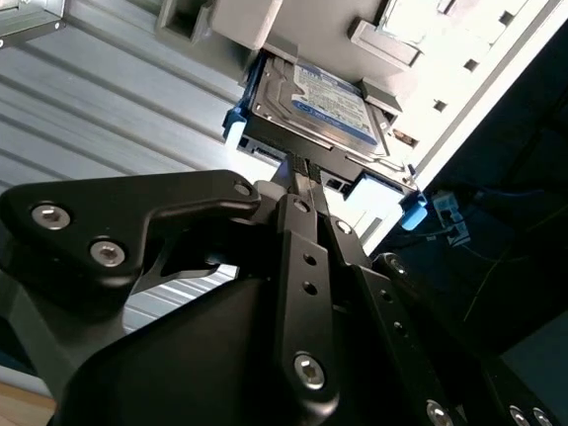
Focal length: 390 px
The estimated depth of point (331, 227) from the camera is 5.0 inches.
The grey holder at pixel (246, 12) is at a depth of 7.0 inches.
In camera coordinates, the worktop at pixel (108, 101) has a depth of 13.9 inches.
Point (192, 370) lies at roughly 2.5 inches from the camera.
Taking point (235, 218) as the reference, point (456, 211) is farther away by 47.7 inches.
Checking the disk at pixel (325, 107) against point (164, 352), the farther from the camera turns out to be the disk at pixel (325, 107).
